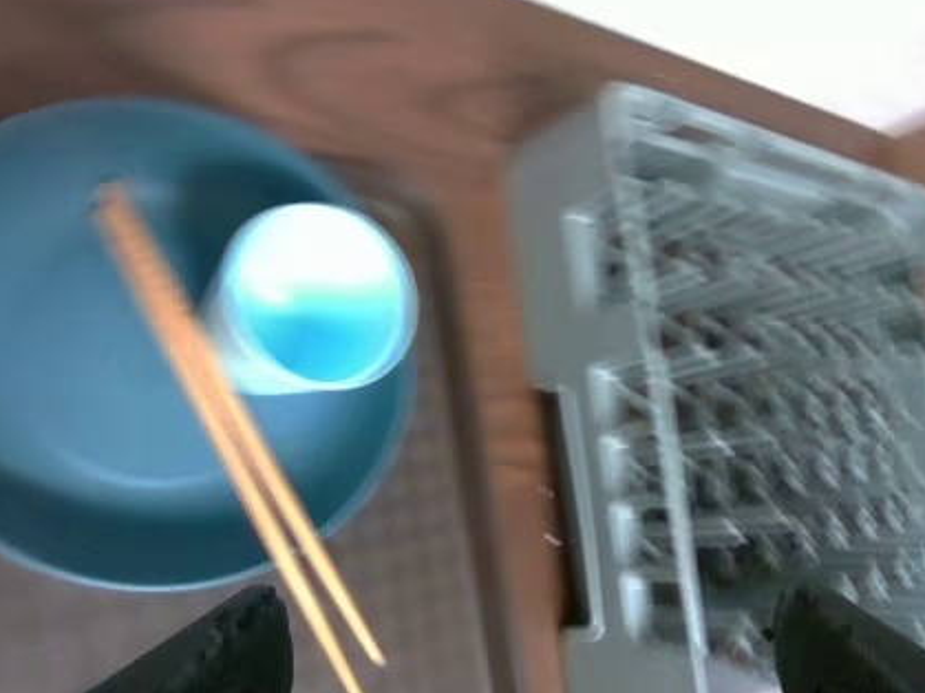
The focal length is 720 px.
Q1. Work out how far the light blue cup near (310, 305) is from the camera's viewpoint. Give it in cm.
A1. around 33.9 cm

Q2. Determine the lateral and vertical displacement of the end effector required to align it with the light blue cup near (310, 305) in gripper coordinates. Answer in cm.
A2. left 10.3 cm; down 5.0 cm

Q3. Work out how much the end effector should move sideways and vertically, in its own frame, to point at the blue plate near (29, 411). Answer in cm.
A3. left 20.2 cm; down 7.0 cm

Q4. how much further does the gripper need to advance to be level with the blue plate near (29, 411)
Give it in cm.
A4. around 18.0 cm

